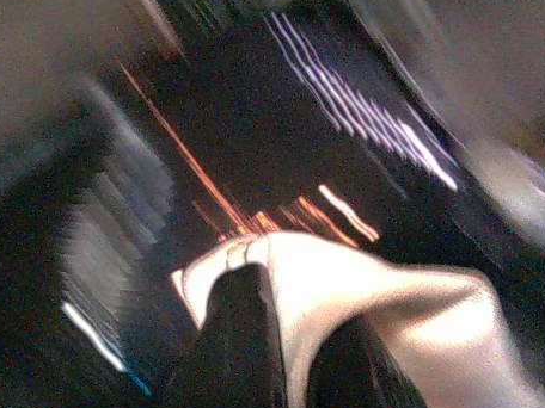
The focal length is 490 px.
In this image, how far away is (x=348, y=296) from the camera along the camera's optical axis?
7.7 cm

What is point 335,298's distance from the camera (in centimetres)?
7.7

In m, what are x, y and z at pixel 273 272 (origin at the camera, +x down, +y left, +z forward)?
(0.012, 0.000, 0.083)

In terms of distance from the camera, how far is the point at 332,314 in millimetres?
74

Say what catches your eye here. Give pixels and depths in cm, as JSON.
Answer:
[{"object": "cloth", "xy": [390, 307], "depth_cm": 8.0}]

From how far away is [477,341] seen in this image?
0.274 ft

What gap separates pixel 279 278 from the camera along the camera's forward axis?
8.1 centimetres

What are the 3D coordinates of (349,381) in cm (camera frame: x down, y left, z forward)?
(2.4, -1.0, 6.4)

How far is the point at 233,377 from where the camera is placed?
62mm

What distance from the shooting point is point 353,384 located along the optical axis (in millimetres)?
64

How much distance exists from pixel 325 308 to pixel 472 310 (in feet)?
0.09

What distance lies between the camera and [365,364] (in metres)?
0.07
